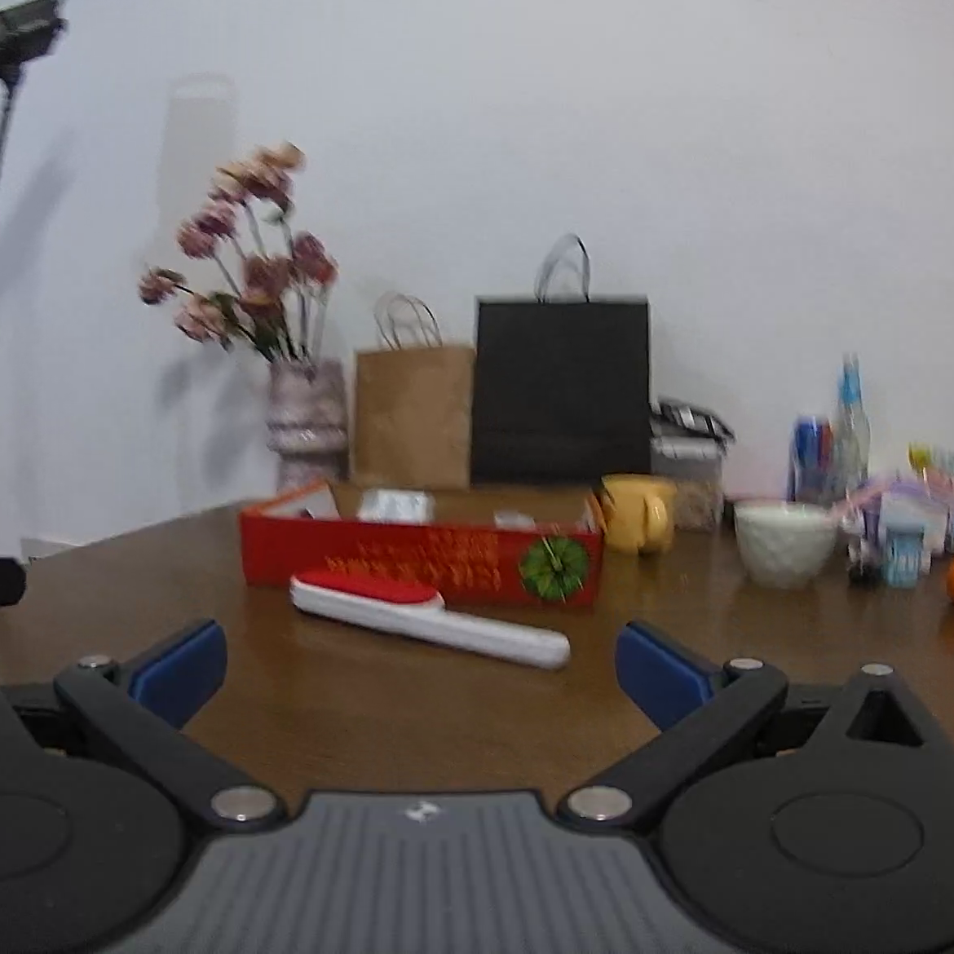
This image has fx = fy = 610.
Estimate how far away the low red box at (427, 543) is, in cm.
55.1
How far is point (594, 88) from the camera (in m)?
0.853
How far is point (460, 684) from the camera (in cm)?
36.6
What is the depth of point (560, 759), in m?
0.279
